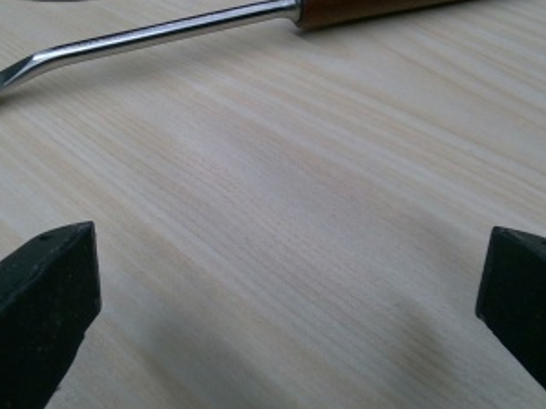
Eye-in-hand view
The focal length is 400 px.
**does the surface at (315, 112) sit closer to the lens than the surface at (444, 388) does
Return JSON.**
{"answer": false}

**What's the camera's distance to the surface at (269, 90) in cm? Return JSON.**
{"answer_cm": 15.1}

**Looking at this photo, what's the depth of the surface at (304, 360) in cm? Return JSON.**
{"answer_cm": 10.6}

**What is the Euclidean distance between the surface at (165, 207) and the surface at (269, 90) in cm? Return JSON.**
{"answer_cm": 6.1}

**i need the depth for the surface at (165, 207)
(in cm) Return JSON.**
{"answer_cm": 12.6}

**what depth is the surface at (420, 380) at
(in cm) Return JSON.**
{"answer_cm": 10.4}

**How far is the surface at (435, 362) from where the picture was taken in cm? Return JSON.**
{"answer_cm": 10.7}

